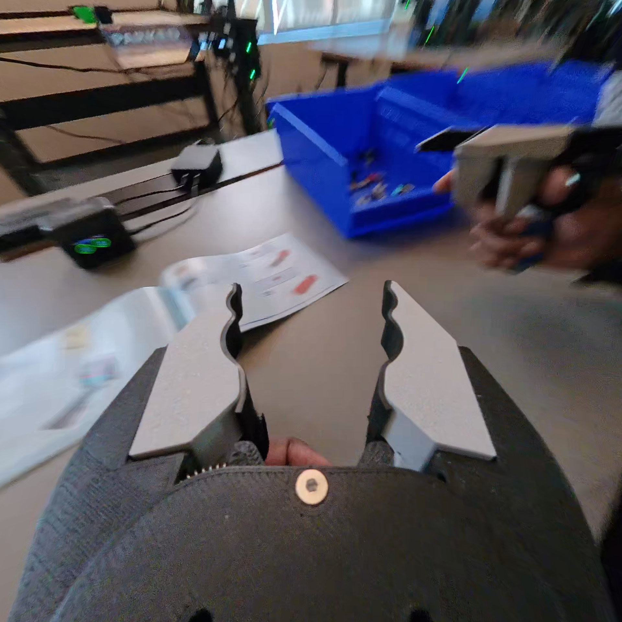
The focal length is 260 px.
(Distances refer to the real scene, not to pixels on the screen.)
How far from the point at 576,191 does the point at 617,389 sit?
18.1cm

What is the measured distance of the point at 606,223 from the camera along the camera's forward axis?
206 millimetres

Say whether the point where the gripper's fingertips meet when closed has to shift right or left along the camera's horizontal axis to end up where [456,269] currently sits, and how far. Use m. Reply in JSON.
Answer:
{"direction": "right", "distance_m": 0.182}

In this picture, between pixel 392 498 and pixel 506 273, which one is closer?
pixel 392 498

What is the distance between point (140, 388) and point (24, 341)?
0.316 metres

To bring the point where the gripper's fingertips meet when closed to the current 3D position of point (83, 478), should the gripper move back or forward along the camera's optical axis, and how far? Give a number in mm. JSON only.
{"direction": "back", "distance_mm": 97}

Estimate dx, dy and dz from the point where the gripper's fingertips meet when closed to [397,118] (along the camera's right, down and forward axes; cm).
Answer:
(14.9, -31.7, 29.8)

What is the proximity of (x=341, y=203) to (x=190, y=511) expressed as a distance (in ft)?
1.102

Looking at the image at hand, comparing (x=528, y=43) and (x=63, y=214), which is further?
(x=528, y=43)

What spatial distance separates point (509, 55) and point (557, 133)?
2.503m

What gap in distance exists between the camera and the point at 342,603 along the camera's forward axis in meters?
0.038

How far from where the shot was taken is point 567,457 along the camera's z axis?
199mm

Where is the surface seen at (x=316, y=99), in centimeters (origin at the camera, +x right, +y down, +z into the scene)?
(0.9, -36.8, 45.5)

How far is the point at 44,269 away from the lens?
1.106 feet

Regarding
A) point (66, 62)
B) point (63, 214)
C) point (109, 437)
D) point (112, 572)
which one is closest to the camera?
point (112, 572)

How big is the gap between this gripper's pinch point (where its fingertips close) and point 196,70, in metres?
2.327

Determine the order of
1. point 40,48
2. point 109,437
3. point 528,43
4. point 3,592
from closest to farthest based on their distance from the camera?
point 109,437 → point 3,592 → point 40,48 → point 528,43

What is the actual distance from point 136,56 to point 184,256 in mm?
1186

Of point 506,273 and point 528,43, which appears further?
point 528,43

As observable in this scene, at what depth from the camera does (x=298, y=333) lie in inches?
10.71

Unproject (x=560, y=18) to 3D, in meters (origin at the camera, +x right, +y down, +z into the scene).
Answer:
(2.555, -2.993, 2.674)

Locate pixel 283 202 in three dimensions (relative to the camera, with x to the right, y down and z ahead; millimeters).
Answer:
(-45, -180, 431)

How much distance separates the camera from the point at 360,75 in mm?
2523

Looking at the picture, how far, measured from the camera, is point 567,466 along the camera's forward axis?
0.195m

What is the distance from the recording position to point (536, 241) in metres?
0.229

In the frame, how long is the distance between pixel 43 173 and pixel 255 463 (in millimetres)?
2286

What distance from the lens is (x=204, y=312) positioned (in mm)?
107
